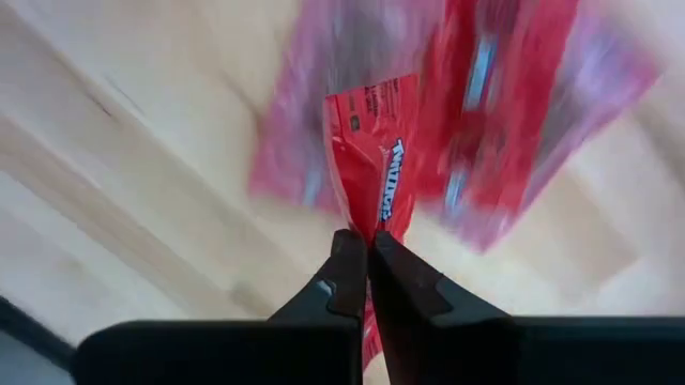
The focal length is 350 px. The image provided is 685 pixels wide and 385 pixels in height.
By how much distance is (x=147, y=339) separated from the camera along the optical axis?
3.3 centimetres

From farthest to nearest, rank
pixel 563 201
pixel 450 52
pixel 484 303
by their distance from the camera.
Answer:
pixel 563 201 → pixel 450 52 → pixel 484 303

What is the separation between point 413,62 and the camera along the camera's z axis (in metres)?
0.152

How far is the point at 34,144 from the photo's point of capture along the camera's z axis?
0.580 ft

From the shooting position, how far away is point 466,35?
0.487 feet

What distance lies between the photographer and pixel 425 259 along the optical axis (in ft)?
0.619

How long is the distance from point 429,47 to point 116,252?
0.641 ft

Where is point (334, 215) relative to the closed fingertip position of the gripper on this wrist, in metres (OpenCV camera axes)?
(-0.014, -0.006, 0.071)

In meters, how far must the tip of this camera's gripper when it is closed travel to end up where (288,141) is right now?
0.079

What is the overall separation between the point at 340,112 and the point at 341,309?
6.1 cm

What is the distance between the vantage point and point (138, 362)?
34 millimetres

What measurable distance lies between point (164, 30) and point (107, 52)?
0.100 feet

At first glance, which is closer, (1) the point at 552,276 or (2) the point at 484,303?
(2) the point at 484,303

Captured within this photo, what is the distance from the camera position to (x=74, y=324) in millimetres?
209

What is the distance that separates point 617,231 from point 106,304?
11.30 inches

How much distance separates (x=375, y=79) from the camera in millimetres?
154

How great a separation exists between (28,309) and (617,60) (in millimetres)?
341

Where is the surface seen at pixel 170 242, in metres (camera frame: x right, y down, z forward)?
(-0.093, 0.028, 0.190)

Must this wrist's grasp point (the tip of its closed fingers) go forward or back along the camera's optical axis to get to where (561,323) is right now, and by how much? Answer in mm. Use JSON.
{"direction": "back", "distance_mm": 74}

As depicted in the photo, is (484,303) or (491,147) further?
(491,147)

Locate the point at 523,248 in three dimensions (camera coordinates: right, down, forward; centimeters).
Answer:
(9.7, 3.1, 18.4)

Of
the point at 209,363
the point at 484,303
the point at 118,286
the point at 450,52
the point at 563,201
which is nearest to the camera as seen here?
the point at 209,363

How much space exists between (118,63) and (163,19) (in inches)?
1.22

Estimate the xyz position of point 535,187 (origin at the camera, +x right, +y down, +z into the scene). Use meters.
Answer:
(0.095, -0.002, 0.169)

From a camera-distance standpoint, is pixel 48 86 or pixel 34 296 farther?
pixel 34 296

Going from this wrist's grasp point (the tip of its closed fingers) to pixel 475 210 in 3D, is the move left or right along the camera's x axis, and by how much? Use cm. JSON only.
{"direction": "right", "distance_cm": 5.4}

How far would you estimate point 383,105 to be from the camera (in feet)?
0.364
